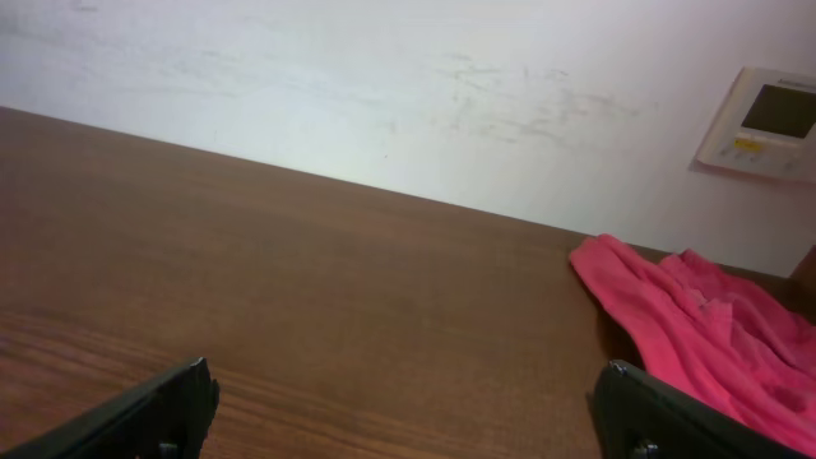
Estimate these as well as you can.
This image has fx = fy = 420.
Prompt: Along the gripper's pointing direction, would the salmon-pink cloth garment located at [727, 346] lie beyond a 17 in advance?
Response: No.

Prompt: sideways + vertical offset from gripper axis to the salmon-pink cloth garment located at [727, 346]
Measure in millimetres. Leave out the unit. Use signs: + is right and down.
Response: +291, +180

